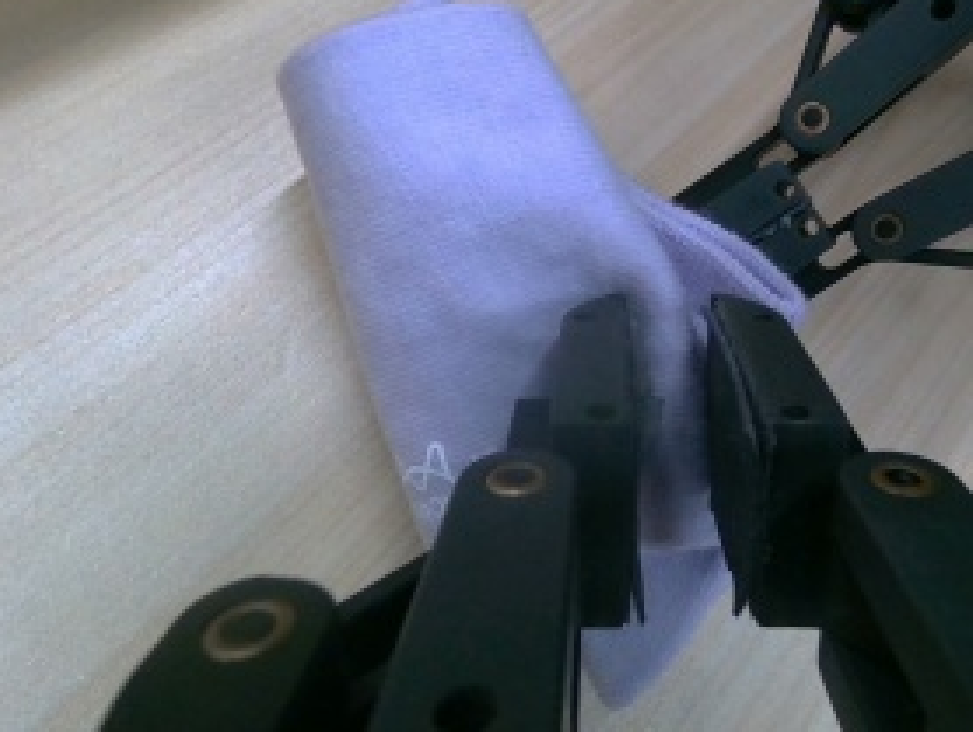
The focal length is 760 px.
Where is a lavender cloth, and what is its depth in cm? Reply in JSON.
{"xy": [488, 222], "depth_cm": 8.8}
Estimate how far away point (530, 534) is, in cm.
6.0
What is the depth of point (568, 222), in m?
0.089
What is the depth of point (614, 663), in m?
0.101
